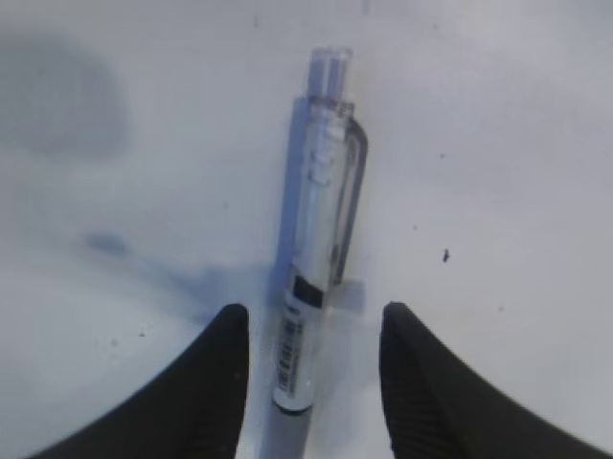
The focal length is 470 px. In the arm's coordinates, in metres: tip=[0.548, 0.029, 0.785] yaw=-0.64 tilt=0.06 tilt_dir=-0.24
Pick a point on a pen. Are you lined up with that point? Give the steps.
Pen: pixel (335, 143)
Where the gripper would land: (315, 330)
Gap right in the image ≈ 0.004 m
Gap up in the image ≈ 0.049 m
Image right, in the arm's axes = (cos(yaw), sin(yaw)) = (cos(-0.64), sin(-0.64)) = (0.802, -0.597)
Image up, in the arm's axes = (-sin(yaw), cos(yaw)) = (0.597, 0.802)
Move = gap right × image right + gap up × image up = 0.004 × (0.802, -0.597) + 0.049 × (0.597, 0.802) = (0.032, 0.037) m
Target = tip + move = (0.548, 0.029) + (0.032, 0.037) = (0.580, 0.066) m
Length of the move = √(0.032² + 0.037²) = 0.049 m
Lined up (within 0.02 m)? 0.049 ≥ 0.02, so no
